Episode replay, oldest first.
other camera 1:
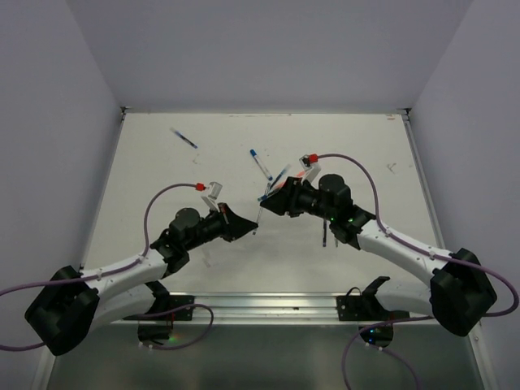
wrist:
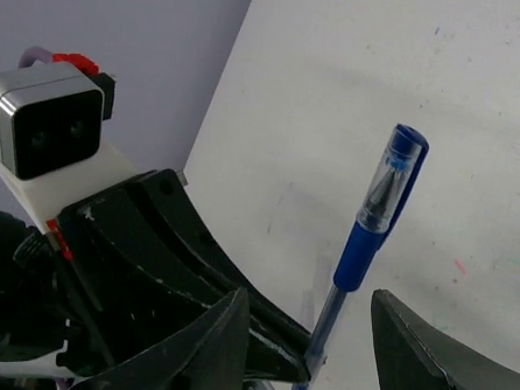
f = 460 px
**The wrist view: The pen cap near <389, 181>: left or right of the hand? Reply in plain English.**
For the pen cap near <389, 181>, it's right.

